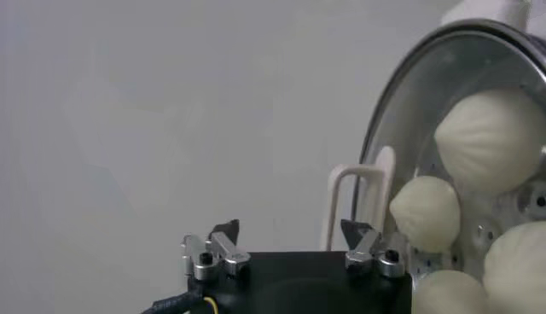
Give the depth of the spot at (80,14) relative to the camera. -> 543 mm
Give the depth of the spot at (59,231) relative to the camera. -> 549 mm
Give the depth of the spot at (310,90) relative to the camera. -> 556 mm
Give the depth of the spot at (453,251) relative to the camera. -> 264 mm
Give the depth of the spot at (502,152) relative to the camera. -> 188 mm
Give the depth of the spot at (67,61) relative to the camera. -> 546 mm
